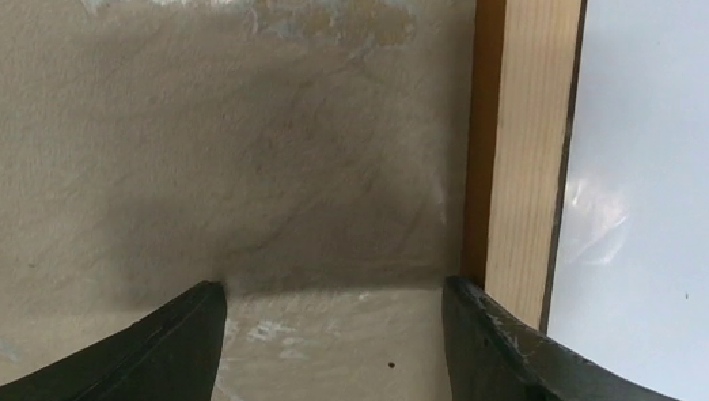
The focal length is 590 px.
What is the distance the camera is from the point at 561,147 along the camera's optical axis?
0.443ft

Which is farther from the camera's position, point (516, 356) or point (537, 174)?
point (537, 174)

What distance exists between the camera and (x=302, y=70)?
0.130 metres

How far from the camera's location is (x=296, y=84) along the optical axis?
0.431ft

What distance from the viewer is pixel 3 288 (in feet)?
0.479

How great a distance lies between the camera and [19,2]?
12.0 cm

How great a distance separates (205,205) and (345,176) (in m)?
0.035

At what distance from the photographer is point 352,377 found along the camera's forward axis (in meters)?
0.166

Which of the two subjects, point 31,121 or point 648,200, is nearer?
point 31,121

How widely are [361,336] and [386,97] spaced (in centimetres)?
6.7

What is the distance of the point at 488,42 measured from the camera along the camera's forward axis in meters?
0.127

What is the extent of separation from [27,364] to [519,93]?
0.143m

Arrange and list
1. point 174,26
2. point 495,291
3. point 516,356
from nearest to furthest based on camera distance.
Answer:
point 516,356, point 174,26, point 495,291

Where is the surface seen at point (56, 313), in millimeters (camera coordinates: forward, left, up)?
(150, 76, -29)

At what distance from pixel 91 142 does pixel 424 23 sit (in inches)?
3.13

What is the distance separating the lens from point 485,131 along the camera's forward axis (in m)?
0.133

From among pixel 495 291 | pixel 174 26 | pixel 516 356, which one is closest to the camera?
pixel 516 356

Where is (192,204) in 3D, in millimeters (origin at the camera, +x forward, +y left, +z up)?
(141, 39, -1)

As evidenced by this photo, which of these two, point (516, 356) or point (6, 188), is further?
point (6, 188)

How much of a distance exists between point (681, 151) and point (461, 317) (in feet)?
0.244

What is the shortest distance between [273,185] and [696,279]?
0.395ft

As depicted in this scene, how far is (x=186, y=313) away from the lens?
114mm

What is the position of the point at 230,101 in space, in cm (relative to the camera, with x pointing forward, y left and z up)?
(13.2, 2.8, 2.2)
